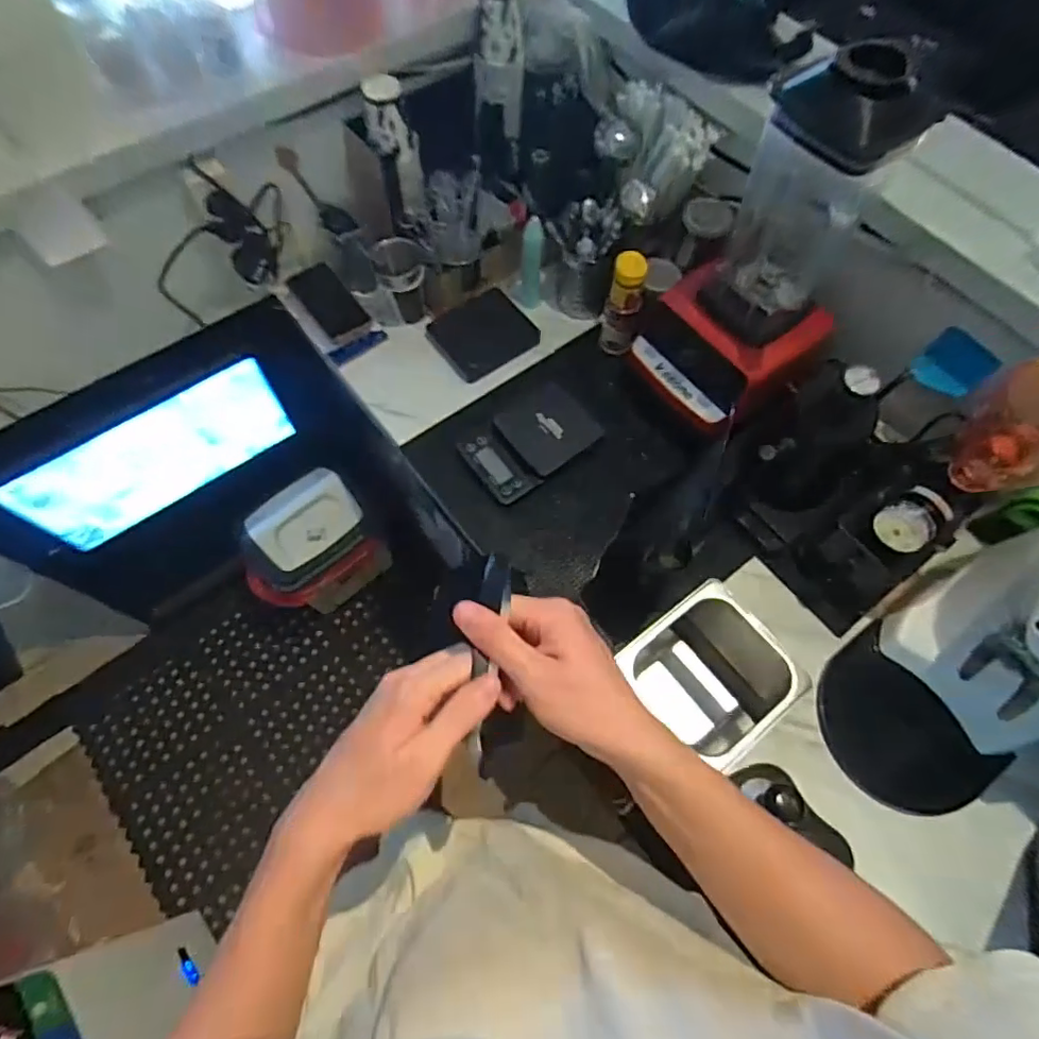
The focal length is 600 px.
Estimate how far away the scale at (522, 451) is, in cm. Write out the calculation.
Endpoints: (476, 478), (579, 402)
True size ≈ 19.0 cm
Size in pixels = √((579 - 476)² + (478 - 402)²) = 128 px
Distance from the camera = focal length × true size / size in pixels = 600 × 19.0 / 128 = 89.1 cm
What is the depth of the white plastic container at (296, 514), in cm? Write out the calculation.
Endpoints: (261, 551), (348, 489)
True size ≈ 23.1 cm
Size in pixels = √((348 - 261)² + (551 - 489)²) = 107 px
Distance from the camera = focal length × true size / size in pixels = 600 × 23.1 / 107 = 129.5 cm
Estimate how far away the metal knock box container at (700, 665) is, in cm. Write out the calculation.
Endpoints: (660, 617), (766, 733)
True size ≈ 19.1 cm
Size in pixels = √((766 - 660)² + (733 - 617)²) = 157 px
Distance from the camera = focal length × true size / size in pixels = 600 × 19.1 / 157 = 73.0 cm
